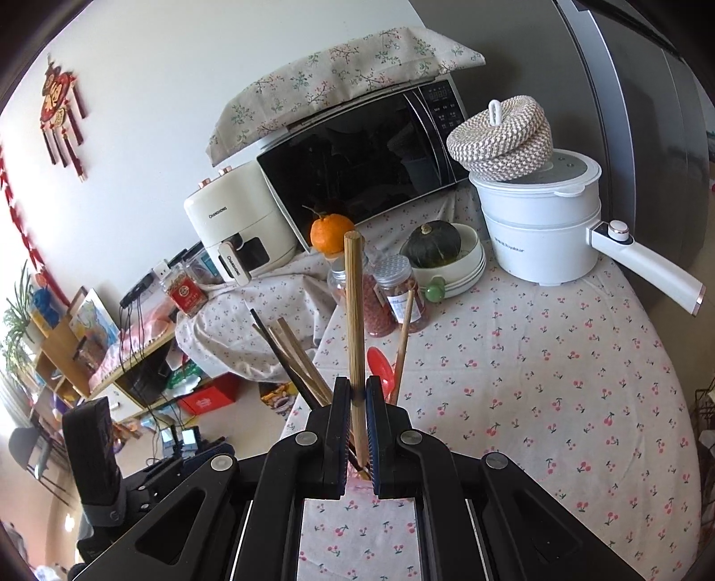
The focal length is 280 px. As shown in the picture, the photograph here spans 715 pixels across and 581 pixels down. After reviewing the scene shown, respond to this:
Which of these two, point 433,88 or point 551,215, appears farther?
point 433,88

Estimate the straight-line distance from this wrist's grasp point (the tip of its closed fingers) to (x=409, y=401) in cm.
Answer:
25.2

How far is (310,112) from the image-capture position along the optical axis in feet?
1.352

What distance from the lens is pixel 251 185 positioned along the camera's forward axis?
0.580m

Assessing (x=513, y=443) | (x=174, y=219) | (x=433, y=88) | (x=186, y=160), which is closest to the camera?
(x=513, y=443)

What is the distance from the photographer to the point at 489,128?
0.981ft

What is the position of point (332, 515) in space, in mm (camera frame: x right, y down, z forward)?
(-33, 245, 270)

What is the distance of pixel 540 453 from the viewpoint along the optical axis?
0.223 meters

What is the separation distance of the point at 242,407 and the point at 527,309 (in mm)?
999

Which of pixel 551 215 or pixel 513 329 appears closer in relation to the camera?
pixel 551 215

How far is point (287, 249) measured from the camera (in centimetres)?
68.3

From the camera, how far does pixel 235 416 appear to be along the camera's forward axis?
0.936 m

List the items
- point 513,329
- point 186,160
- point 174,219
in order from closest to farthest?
1. point 513,329
2. point 186,160
3. point 174,219

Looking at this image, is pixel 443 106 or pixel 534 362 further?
pixel 443 106

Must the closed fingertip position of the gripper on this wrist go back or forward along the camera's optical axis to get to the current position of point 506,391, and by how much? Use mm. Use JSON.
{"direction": "forward", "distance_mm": 173}

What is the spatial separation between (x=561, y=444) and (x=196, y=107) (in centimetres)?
119.2

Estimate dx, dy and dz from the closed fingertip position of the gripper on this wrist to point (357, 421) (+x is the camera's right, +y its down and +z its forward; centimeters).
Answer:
(-0.2, 1.4, -0.6)

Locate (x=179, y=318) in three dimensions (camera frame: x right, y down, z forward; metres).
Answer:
(-0.560, 0.014, 0.728)

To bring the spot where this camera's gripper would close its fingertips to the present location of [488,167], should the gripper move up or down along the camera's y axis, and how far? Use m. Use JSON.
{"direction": "up", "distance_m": 0.234}

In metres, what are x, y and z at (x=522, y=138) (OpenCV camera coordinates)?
(0.205, -0.221, 0.248)

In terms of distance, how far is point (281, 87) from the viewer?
373 millimetres

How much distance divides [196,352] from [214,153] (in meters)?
0.564

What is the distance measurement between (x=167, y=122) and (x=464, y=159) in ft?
3.164

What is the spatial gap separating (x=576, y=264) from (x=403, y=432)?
423 millimetres

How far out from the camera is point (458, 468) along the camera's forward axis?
6.9 cm

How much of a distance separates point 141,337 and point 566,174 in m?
1.230

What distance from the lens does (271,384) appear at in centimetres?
79.3
